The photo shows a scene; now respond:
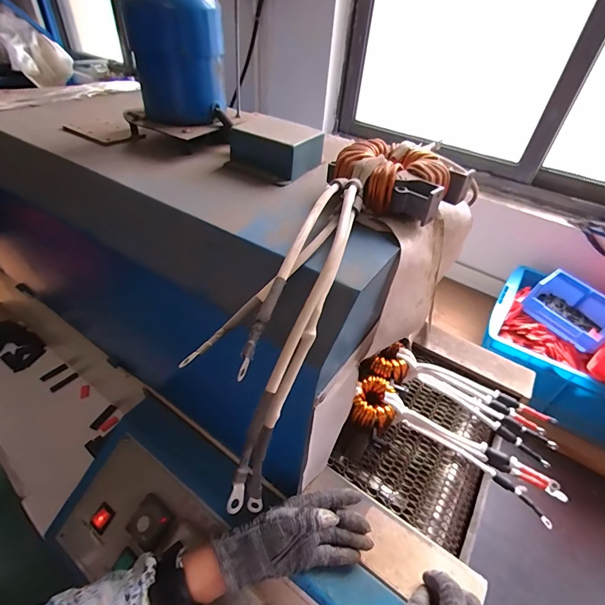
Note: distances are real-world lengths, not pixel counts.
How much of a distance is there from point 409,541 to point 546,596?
34.2 centimetres

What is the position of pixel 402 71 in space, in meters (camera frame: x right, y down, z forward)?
(0.360, -0.827, 1.248)

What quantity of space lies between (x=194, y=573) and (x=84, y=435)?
0.588 meters

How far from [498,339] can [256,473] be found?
2.425ft

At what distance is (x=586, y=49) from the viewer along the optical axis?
852 mm

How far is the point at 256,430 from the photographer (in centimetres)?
22.9

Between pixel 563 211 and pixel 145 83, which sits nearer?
pixel 145 83

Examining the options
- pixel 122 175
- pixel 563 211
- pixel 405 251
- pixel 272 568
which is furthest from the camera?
pixel 563 211

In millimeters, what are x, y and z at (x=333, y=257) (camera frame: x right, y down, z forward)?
(23, -34, 260)

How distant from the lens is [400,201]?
342 millimetres

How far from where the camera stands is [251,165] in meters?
0.437

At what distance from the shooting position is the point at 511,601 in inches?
21.83

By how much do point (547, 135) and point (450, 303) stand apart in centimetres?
54.3

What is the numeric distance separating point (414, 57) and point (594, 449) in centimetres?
130.2

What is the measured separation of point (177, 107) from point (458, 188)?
1.291ft

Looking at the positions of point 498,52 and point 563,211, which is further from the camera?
point 498,52

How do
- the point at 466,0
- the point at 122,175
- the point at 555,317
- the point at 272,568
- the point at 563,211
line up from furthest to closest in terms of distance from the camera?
1. the point at 466,0
2. the point at 563,211
3. the point at 555,317
4. the point at 122,175
5. the point at 272,568

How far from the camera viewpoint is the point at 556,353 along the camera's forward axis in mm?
793

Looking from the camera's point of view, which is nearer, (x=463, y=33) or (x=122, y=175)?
(x=122, y=175)

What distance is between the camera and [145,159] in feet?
1.486

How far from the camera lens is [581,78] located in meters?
0.889

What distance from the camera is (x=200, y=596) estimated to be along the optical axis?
1.135 ft

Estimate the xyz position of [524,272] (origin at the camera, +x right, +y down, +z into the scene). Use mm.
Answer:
(632, -86, 992)
